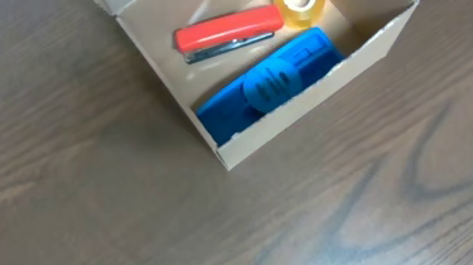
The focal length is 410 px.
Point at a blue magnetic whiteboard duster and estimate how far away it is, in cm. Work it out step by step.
Position in the image: (299, 64)
Endpoints: (206, 129), (331, 41)
Size in the image = sqrt((331 - 206)^2 + (129 - 41)^2) = 153 px
Actual size ≈ 14.1 cm
Distance from the camera = focal length * actual size / size in the image = 410 * 14.1 / 153 = 37.8 cm
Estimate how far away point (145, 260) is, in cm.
37.4
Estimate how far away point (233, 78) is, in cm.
40.0
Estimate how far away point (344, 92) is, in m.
0.394
